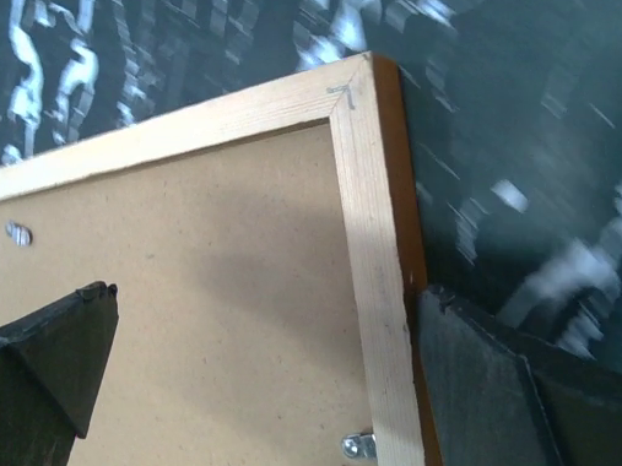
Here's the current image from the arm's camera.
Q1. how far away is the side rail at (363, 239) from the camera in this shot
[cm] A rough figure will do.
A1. 15 centimetres.

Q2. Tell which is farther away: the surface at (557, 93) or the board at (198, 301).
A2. The board at (198, 301).

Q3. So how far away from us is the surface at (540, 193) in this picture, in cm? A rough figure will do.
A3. 14 centimetres.

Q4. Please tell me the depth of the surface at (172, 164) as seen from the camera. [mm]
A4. 197 millimetres.

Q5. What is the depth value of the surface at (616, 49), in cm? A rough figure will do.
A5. 13 centimetres.

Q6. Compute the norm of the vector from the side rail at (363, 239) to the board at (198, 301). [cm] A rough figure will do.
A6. 8 centimetres.

